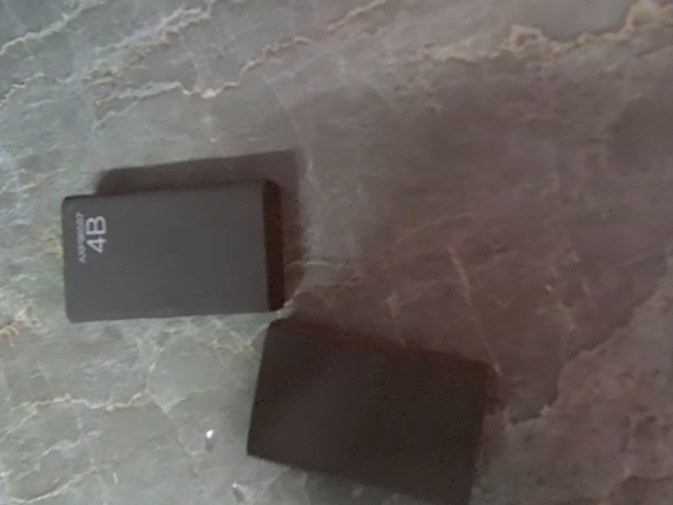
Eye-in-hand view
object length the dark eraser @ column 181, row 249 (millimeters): 46
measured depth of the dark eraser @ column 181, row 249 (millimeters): 117
